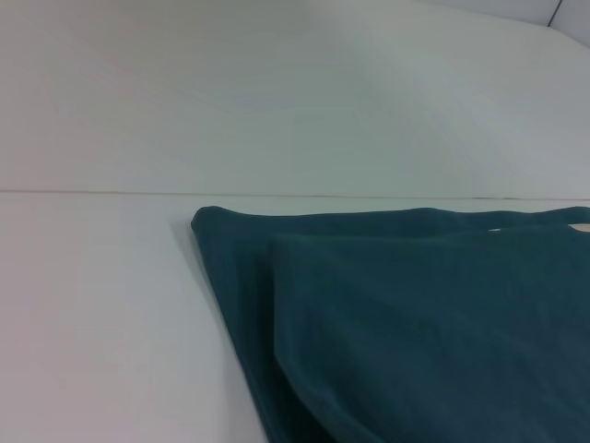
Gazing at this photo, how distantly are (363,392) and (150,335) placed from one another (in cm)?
10.2

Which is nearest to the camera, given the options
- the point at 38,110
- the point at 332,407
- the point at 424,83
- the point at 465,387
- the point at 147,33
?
the point at 332,407

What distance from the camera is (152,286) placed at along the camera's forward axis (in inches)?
11.40

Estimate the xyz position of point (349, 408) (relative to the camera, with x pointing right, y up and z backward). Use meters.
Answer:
(0.027, -0.081, -0.250)

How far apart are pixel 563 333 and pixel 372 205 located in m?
0.15

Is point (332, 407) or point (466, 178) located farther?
point (466, 178)

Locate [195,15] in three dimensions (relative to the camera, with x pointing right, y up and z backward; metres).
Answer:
(-0.106, 0.240, -0.646)

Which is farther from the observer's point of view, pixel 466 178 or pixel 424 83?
pixel 424 83

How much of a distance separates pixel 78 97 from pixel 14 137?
76 mm

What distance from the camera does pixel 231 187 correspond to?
15.00 inches

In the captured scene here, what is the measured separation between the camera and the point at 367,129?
1.691 ft

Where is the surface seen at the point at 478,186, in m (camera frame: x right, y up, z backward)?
(0.161, 0.033, -0.478)

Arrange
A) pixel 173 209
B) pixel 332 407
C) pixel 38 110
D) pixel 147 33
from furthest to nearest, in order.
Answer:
pixel 147 33, pixel 38 110, pixel 173 209, pixel 332 407

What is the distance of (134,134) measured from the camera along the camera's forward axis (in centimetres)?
40.5

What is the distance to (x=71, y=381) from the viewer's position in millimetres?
235

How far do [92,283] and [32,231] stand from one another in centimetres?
5.0

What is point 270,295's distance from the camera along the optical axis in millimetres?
300

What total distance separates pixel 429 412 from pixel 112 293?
0.531 ft

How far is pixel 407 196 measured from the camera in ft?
1.42

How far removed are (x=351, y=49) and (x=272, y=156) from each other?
32.5cm

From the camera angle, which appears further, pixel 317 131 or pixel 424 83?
pixel 424 83

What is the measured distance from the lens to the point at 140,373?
24.6 centimetres

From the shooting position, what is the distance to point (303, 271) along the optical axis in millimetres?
314
